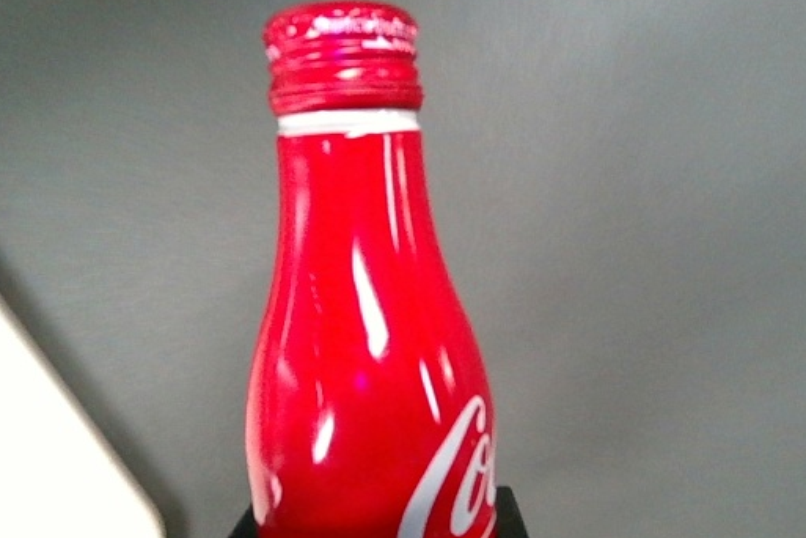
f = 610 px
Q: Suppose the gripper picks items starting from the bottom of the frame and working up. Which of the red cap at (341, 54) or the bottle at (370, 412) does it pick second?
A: The red cap
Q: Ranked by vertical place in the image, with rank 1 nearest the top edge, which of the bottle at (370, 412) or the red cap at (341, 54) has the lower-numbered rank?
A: The red cap
